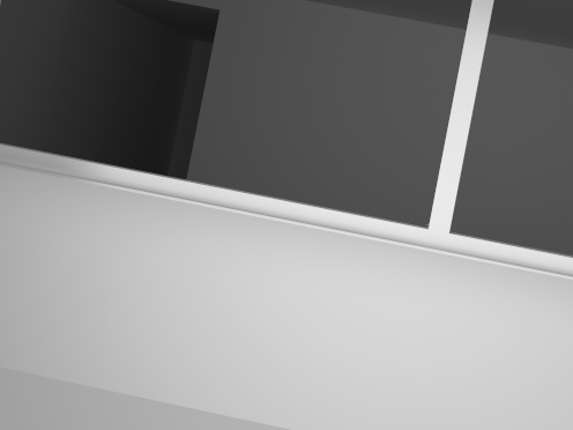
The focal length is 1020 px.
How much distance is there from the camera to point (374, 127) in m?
9.52

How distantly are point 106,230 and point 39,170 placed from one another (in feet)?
1.66

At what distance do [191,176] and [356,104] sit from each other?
1.72 m

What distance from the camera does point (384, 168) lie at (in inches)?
374

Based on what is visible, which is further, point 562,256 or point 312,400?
point 312,400

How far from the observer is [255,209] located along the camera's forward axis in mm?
3934

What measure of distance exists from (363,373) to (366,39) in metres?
5.80

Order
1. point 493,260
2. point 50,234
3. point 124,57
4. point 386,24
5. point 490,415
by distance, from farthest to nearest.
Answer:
point 124,57
point 386,24
point 50,234
point 490,415
point 493,260

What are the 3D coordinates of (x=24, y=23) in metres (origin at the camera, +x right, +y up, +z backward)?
(-2.27, 1.67, -9.09)

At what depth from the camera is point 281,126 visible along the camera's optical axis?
9683 mm

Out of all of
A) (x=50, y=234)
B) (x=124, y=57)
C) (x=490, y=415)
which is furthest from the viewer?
(x=124, y=57)

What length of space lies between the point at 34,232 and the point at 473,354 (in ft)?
6.23

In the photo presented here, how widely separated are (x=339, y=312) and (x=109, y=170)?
1.08 metres

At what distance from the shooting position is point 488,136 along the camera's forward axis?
9318mm

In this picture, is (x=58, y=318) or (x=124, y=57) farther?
(x=124, y=57)

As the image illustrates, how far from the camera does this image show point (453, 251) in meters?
3.76

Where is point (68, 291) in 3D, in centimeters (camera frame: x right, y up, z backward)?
(-90, -32, -442)

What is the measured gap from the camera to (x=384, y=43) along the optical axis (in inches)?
373

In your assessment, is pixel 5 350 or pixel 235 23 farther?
pixel 235 23

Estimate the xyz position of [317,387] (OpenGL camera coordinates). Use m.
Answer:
(0.13, -0.70, -4.24)

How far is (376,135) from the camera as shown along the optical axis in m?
9.51

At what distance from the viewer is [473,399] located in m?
4.12

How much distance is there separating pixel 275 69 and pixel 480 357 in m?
5.96
